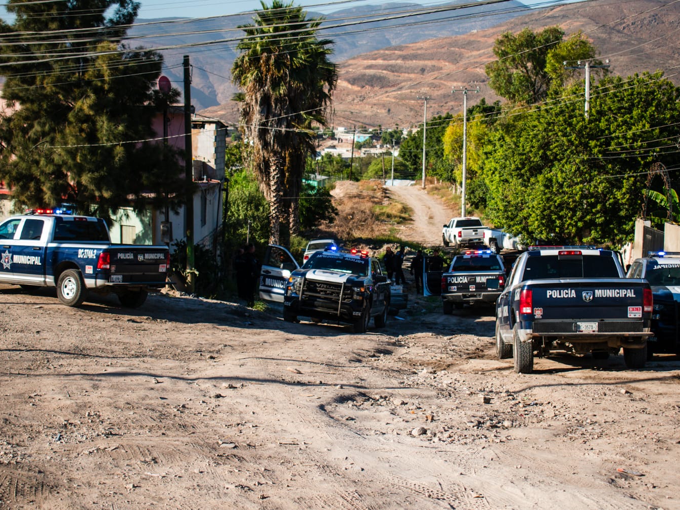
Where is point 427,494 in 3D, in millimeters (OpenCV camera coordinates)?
(687, 1868, 5974)

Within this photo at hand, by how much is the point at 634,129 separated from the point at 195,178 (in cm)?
1899

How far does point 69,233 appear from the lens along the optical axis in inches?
641

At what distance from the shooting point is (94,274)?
15.4 m

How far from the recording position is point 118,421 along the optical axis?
7607 millimetres

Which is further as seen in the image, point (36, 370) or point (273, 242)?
point (273, 242)

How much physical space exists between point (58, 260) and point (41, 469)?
34.2ft

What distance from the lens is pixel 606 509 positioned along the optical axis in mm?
5648

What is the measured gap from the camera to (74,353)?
37.7 feet

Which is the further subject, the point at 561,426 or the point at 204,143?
the point at 204,143

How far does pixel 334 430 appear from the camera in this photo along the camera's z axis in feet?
25.3

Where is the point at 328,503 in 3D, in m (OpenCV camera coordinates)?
(-0.09, 1.85, 5.72)

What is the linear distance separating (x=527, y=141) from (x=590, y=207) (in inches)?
195

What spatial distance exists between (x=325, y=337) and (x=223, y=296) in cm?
996

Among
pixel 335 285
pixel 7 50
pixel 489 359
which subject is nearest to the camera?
pixel 489 359

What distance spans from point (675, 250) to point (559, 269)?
2030cm

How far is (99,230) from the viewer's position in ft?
55.7

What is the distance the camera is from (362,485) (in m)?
6.11

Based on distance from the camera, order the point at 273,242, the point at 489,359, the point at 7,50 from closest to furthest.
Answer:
the point at 489,359, the point at 7,50, the point at 273,242

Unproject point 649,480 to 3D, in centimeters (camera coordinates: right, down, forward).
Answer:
(255, 186, 627)

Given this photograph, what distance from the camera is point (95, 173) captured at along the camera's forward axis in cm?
2003

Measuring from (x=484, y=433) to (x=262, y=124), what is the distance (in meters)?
26.1

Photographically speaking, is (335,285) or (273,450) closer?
(273,450)
